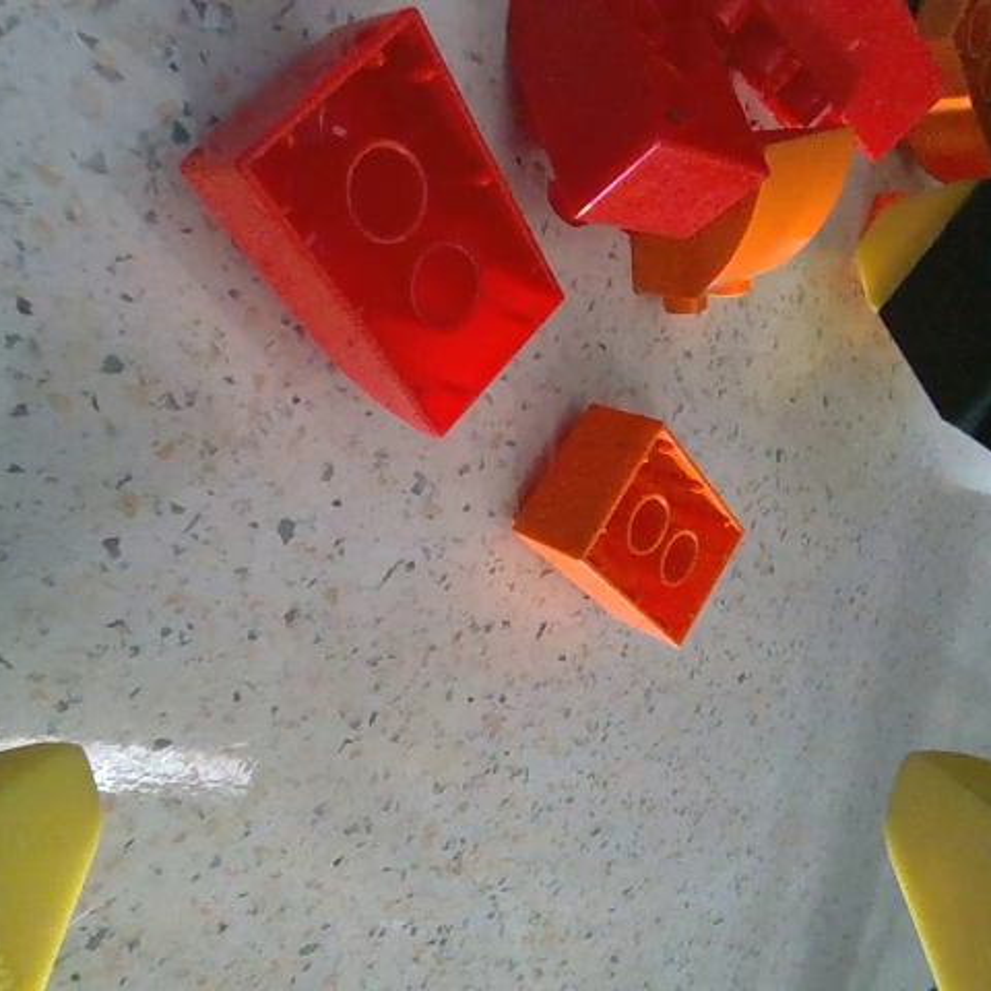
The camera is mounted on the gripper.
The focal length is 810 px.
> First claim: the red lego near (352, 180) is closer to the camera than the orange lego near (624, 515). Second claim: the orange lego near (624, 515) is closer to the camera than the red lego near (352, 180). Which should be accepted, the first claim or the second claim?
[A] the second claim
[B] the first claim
B
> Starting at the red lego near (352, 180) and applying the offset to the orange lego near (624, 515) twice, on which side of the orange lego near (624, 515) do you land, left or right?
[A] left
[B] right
B
